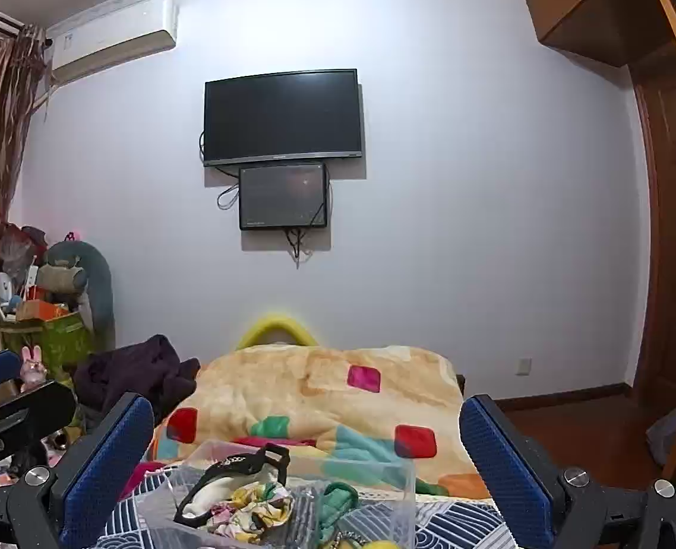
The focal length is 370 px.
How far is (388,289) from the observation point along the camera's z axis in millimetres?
1671

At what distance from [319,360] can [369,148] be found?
1.058 m

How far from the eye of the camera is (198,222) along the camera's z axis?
64.80 inches

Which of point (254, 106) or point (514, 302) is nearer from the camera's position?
point (254, 106)

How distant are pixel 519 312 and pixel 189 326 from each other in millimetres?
1649

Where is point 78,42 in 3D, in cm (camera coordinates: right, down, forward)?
(-145.9, -141.2, 141.8)

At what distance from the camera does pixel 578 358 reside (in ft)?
5.599

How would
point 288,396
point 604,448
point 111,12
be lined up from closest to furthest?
point 288,396
point 604,448
point 111,12

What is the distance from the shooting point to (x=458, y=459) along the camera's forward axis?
58.0 cm

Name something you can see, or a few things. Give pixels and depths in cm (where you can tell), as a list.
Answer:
- floral scrunchie [256,510]: 25.6 cm
- clear plastic box [392,498]
- yellow patchwork blanket [315,385]: 84.0 cm

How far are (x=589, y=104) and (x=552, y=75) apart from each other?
278mm

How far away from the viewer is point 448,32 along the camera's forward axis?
1.527 meters

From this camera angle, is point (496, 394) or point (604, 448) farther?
point (496, 394)

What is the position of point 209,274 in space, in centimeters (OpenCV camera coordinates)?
(-60.9, -0.4, 167.3)

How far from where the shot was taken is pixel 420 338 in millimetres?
1698

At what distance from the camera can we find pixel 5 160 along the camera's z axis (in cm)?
139.7

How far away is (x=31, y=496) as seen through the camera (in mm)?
51

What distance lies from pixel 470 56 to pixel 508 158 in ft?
1.825
